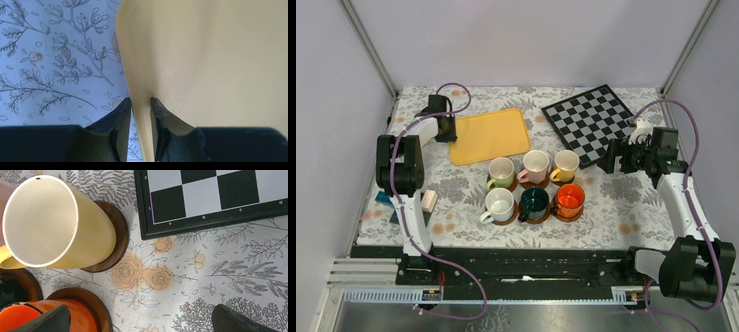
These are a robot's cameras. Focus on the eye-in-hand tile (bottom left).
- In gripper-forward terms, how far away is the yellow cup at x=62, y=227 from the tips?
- Looks like 0.134 m.
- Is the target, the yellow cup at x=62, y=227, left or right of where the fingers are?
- It's left for the yellow cup at x=62, y=227.
